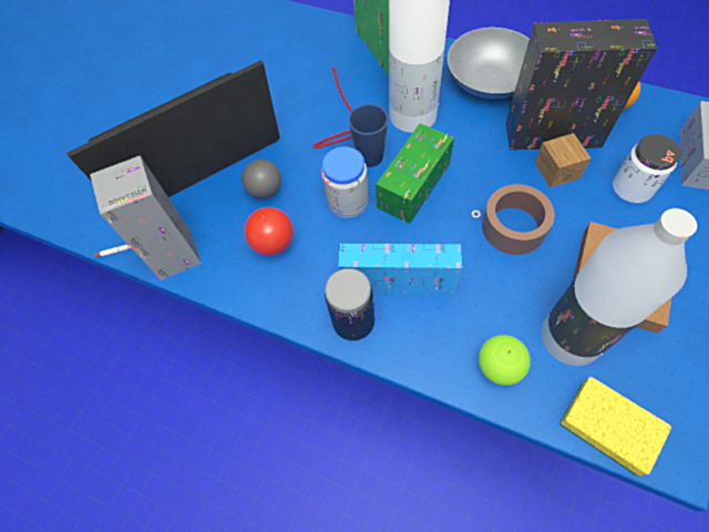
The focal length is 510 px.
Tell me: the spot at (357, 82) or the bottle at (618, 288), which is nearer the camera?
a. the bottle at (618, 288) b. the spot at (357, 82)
a
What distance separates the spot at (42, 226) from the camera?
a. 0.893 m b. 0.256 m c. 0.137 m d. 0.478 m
a
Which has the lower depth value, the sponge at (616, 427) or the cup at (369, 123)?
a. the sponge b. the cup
a
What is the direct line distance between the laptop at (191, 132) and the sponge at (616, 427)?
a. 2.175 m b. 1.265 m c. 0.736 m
c
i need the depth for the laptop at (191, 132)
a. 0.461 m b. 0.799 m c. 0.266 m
b
